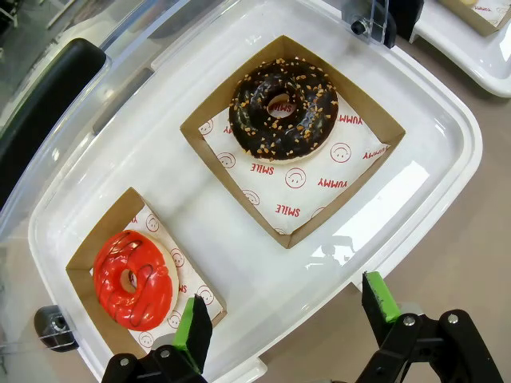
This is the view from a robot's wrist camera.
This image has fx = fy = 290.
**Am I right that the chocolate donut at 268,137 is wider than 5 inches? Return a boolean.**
False

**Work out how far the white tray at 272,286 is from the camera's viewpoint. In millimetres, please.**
About 235 millimetres

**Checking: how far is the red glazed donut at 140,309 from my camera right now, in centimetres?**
About 23.1 centimetres

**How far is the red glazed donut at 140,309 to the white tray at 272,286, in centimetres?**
About 11.9 centimetres

